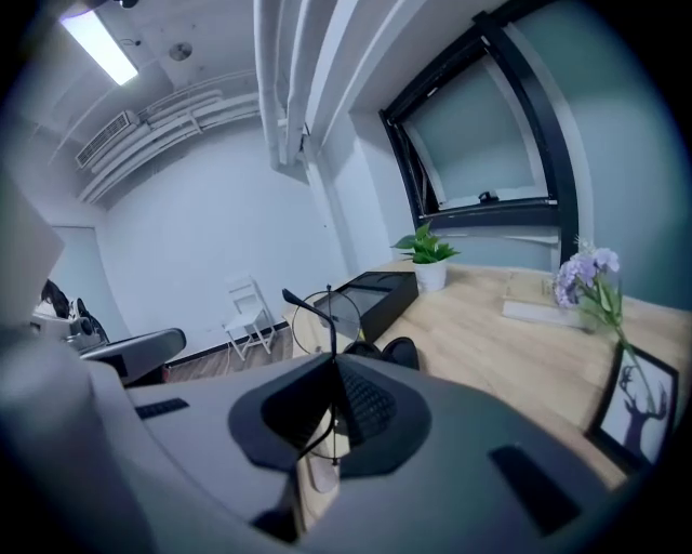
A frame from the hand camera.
Say the depth of the case at (400, 348). (in m) Answer in JSON.
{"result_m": 0.28}
Say the depth of pixel (351, 168). (in m) Answer in JSON.
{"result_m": 1.16}
Say the depth of pixel (241, 180). (in m) Answer in JSON.
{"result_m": 1.64}
Say the depth of pixel (318, 176). (in m) Answer in JSON.
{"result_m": 1.45}
Say the depth of pixel (396, 310). (in m) Answer in JSON.
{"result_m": 0.40}
Say the depth of pixel (396, 185). (in m) Answer in JSON.
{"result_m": 1.04}
Estimate how far from the lens pixel (293, 268) is. (in m) Answer in JSON.
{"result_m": 2.03}
